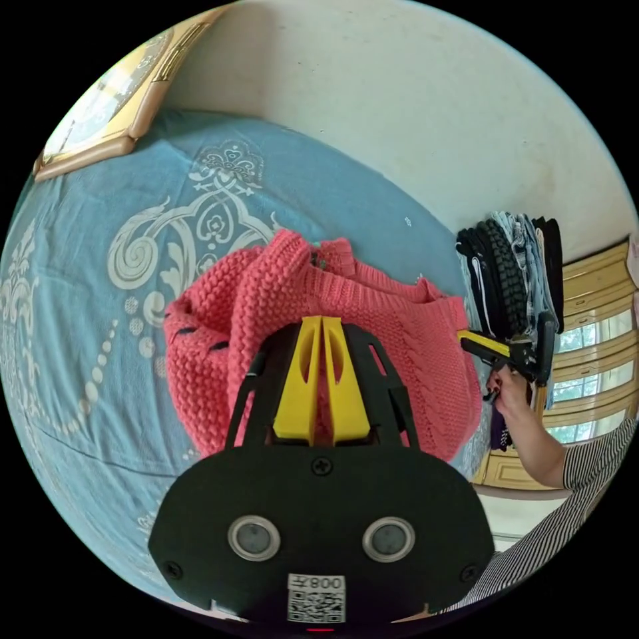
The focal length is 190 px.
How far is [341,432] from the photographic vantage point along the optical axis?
6.2cm

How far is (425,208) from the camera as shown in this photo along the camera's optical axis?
51.2 centimetres

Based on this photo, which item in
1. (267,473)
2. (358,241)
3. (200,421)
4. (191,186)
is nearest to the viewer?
(267,473)

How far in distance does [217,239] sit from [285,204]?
0.117 m

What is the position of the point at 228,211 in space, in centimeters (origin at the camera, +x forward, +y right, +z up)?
(19.8, -12.2, 14.8)

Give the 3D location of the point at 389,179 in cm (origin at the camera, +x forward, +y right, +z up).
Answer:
(41.8, 19.1, 41.7)

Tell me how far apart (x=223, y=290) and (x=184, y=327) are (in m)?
0.049

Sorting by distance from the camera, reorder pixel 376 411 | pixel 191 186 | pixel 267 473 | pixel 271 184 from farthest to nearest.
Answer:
pixel 271 184 → pixel 191 186 → pixel 376 411 → pixel 267 473

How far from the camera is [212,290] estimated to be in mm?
148

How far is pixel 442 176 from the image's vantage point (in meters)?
0.385

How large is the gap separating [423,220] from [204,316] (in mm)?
611

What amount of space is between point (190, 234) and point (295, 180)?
0.640 ft

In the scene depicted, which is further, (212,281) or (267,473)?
(212,281)

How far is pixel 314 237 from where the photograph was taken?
253 mm

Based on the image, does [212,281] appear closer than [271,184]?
Yes

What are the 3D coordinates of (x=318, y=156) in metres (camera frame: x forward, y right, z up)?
(0.295, -0.008, 0.350)

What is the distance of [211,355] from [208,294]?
5.5cm

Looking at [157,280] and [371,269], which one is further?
[371,269]

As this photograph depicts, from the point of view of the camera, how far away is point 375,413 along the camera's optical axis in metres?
0.067

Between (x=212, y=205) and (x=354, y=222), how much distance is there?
0.765ft

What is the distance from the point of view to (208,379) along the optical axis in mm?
128

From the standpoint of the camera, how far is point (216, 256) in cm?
18.7

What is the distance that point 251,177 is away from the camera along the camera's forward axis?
0.217 m
